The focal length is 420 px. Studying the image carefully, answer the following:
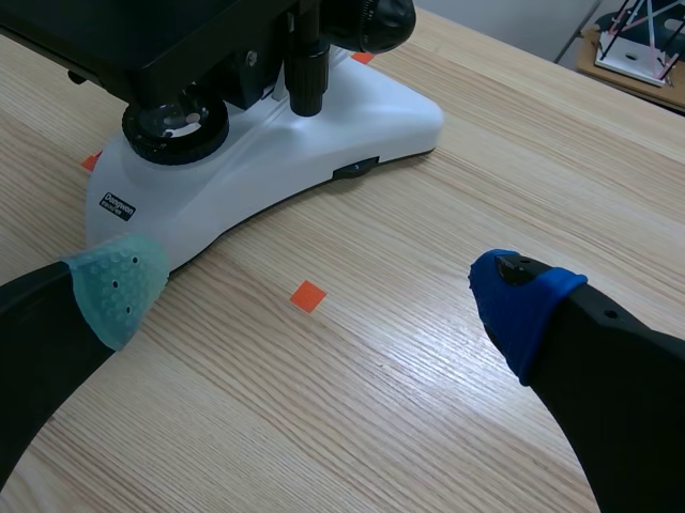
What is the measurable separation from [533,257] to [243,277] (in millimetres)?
227

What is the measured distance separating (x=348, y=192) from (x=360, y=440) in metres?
0.191

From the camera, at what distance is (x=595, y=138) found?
0.412 m

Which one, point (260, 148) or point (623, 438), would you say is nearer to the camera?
point (623, 438)

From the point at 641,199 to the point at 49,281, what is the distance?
1.451ft

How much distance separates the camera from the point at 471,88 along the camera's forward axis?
0.435m

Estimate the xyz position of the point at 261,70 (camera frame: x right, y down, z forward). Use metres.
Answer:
(-0.056, -0.118, 0.266)

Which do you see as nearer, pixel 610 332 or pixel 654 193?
pixel 610 332

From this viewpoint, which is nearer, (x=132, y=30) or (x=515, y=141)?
(x=132, y=30)

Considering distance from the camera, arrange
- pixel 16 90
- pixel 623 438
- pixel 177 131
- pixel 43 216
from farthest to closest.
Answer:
pixel 16 90
pixel 43 216
pixel 177 131
pixel 623 438

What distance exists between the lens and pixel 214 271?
0.995 feet

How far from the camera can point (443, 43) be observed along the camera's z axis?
18.58 inches

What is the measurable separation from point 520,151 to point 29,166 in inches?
16.81

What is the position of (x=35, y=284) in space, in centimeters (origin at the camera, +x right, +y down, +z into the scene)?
(-6.2, 0.6, 8.2)

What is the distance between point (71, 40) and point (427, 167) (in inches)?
11.17

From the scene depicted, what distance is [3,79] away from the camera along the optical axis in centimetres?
38.3

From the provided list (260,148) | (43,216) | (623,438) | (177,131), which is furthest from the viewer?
(43,216)

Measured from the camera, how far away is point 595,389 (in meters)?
0.079

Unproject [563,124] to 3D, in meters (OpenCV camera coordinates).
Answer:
(0.215, -0.131, 0.418)

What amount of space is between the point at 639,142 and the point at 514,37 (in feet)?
3.418

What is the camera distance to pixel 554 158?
0.393 m

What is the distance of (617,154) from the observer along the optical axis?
40.3 cm

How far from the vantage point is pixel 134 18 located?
0.492ft
